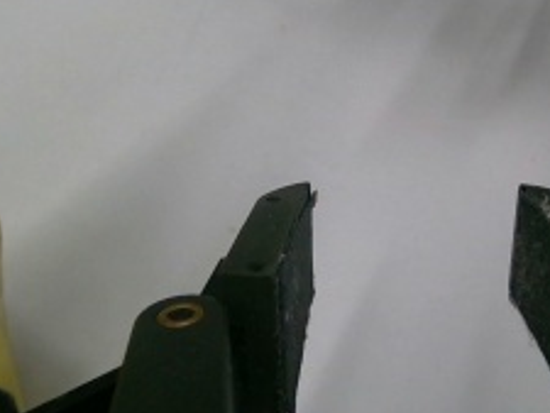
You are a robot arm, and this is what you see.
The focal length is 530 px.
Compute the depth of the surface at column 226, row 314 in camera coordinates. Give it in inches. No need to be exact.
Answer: 3 inches
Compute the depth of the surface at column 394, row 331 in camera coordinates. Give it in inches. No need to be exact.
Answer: 7 inches
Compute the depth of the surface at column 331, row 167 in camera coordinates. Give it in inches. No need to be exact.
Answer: 9 inches
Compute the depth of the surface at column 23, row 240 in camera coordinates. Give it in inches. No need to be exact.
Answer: 8 inches
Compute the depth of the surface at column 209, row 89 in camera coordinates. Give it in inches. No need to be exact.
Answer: 9 inches
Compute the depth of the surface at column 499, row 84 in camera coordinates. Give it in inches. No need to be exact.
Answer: 10 inches
